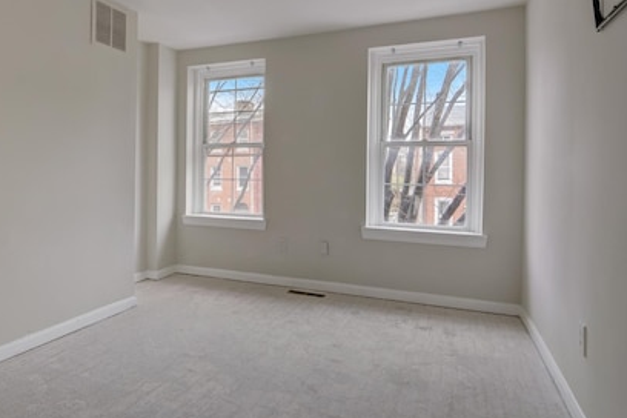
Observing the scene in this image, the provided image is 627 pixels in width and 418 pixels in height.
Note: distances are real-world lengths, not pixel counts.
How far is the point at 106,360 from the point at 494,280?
3.02 meters

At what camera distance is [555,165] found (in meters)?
2.59

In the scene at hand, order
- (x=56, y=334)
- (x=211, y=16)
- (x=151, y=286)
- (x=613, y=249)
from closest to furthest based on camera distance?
(x=613, y=249)
(x=56, y=334)
(x=211, y=16)
(x=151, y=286)

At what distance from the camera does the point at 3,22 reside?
2.24 m

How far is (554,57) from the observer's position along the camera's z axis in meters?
2.61

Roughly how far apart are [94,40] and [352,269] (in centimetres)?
295

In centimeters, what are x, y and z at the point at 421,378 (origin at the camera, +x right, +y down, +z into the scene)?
(58, 94, 254)

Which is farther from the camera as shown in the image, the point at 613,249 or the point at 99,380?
the point at 99,380

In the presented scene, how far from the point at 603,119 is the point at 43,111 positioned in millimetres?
3026

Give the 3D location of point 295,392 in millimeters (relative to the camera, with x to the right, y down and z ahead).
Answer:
(-111, 952, 2295)

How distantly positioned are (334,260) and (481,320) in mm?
1306

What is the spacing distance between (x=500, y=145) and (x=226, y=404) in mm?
2888

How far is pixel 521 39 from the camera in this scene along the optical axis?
3.52m

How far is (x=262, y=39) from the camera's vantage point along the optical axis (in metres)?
4.12

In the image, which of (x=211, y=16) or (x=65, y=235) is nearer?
(x=65, y=235)

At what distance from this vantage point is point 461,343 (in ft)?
10.1

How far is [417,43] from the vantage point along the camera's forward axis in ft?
12.4

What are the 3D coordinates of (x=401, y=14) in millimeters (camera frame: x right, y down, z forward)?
(728, -1660, 3593)

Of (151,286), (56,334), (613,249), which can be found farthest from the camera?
(151,286)

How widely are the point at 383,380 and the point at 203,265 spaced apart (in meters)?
2.64

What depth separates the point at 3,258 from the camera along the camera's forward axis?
237 centimetres

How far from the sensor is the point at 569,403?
7.52ft

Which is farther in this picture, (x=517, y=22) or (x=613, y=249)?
(x=517, y=22)
